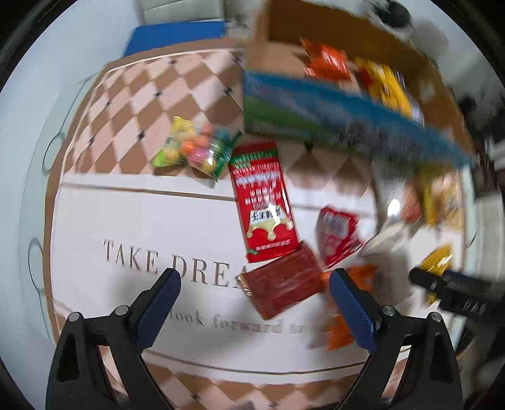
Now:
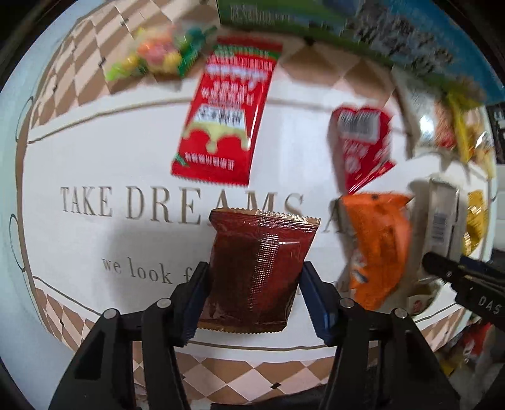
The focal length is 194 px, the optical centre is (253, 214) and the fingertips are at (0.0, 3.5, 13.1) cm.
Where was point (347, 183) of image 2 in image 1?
[326, 262]
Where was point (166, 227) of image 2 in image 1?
[202, 286]
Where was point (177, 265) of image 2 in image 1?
[208, 312]
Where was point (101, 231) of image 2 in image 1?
[146, 282]
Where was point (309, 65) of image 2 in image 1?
[307, 171]
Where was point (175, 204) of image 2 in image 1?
[210, 272]
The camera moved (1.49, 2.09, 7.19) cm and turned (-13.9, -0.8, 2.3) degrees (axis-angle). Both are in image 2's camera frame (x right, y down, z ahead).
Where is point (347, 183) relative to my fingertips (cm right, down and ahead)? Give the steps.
In image 1: (326, 262)
Lens distortion: too large to triangulate
Depth by eye ≈ 12.1 cm
Right of the camera ≈ 6.5 cm
Down from the camera ≈ -2.1 cm
From the fingertips = (right, down, depth) - fingertips = (6.5, -2.1, 12.1) - (0.0, 3.5, 13.1) = (6.5, -5.6, -1.0) cm
Between the fingers? no
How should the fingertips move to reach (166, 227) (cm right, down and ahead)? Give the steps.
In image 1: (202, 286)
Lens distortion: small
With the camera's turn undone = (202, 286) rotated by (13.9, 0.8, -2.3) degrees = (210, 238)
Shift in x = 210 - 166 = 44 px
Pixels from centre = 210 - 253 = -43 px
Depth = (focal length · move right - pixels from centre · move ahead) / shift = (194 · 1.49 - (-43) · 7.19) / 44 = (289.06 - (-309.17)) / 44 = 598.23 / 44 = 13.6 cm
Right of the camera ≈ -6.6 cm
Down from the camera ≈ 1.0 cm
From the fingertips = (right, down, depth) - fingertips = (-6.6, 1.0, 13.6) - (0.0, 3.5, 13.1) = (-6.6, -2.5, 0.5) cm
Between the fingers? no
